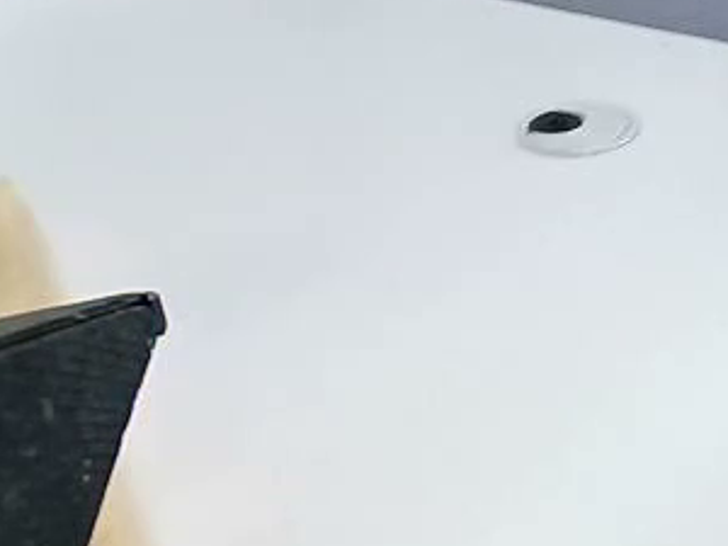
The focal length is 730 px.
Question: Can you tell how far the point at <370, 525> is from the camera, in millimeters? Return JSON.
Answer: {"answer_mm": 177}

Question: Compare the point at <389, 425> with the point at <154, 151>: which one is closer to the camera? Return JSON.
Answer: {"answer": "point at <389, 425>"}

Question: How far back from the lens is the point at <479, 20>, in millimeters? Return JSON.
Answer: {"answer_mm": 504}

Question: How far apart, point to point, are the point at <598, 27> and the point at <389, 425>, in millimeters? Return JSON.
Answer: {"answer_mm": 344}

